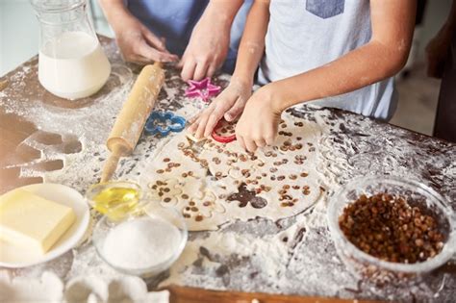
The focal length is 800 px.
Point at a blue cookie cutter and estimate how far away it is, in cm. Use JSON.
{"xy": [164, 118], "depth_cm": 156.5}
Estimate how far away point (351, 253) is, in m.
1.241
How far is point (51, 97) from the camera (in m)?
1.616
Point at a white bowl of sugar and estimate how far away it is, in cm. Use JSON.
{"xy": [141, 241], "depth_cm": 125.4}
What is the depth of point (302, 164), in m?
1.466
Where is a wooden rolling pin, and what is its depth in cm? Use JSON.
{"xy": [133, 117], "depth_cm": 150.0}
